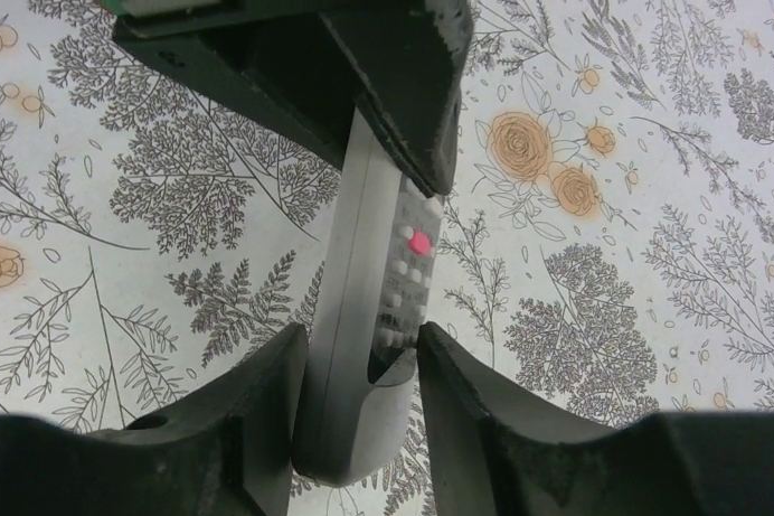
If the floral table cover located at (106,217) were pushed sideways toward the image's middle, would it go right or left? Right.
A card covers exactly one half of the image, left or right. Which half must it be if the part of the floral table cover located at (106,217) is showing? Right.
